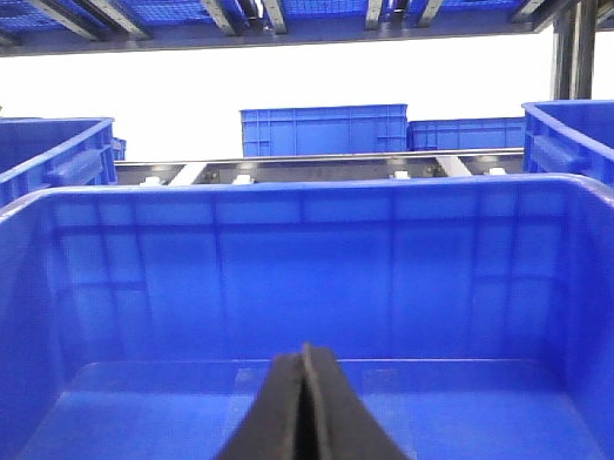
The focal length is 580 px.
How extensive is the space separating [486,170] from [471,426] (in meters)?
0.759

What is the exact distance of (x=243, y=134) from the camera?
149.3 cm

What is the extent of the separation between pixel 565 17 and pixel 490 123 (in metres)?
0.407

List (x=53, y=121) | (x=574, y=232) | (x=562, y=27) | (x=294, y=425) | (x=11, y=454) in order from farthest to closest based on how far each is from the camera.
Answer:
(x=562, y=27)
(x=53, y=121)
(x=574, y=232)
(x=11, y=454)
(x=294, y=425)

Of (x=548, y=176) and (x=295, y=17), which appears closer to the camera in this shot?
(x=548, y=176)

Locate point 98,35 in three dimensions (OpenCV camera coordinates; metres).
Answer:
(-0.719, -0.668, 1.993)

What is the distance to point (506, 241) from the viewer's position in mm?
455

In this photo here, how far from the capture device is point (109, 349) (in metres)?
0.499

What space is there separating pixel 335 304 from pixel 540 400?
0.560ft

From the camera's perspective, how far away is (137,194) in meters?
0.449

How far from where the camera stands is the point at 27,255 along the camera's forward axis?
1.392 feet

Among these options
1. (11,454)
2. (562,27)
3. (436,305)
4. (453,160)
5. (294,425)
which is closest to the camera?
(294,425)

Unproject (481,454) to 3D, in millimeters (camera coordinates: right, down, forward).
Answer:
(118, 152, 396)

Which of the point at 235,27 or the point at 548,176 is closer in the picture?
the point at 548,176

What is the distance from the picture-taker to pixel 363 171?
44.44 inches

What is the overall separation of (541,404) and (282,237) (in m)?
0.233

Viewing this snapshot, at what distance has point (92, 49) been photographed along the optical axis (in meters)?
2.036

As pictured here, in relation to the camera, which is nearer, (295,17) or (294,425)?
(294,425)

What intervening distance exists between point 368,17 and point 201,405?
1678mm

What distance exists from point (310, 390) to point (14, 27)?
7.304 ft

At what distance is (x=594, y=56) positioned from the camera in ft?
6.051

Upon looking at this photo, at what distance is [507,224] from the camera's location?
451 mm

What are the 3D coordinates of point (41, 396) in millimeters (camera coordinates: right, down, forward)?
(-202, 126, 436)
